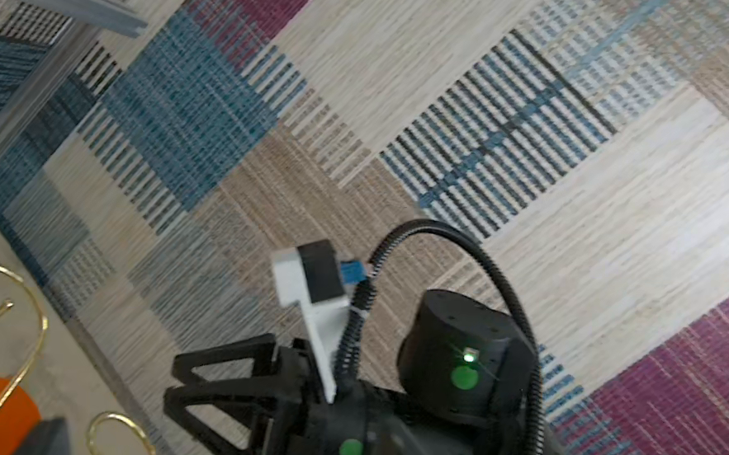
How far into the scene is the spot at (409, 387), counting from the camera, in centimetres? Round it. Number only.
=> 41
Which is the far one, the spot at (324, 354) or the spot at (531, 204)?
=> spot at (531, 204)
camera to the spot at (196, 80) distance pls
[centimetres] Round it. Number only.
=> 75
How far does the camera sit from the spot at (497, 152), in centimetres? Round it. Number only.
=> 74
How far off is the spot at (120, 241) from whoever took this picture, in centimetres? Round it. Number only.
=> 80
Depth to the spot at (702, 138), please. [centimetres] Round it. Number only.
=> 72
